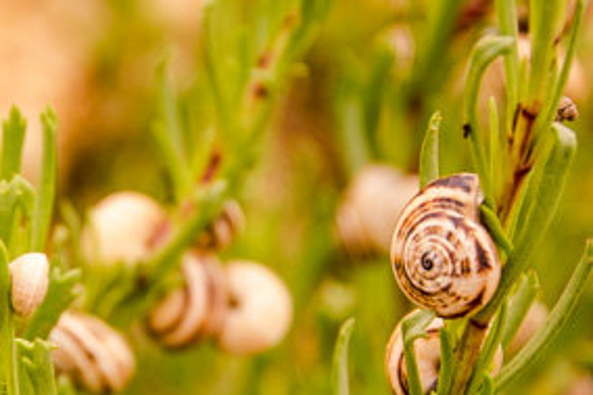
[request] From this vantage point, how far off is the striped snail shell at (445,249)?
[reply] That's 0.167m.
[request] Which is the more distant of the surface at (174,289) and the surface at (516,151)?
[reply] That's the surface at (174,289).
[request] What distance is there between the striped snail shell at (445,249) and the surface at (439,375)?
[reply] roughly 0.019m
[request] the surface at (266,65) vs the surface at (439,375), which is further away
[reply] The surface at (266,65) is further away.
[request] How far is the surface at (516,151) away from the surface at (266,65)?
[reply] About 0.058m.
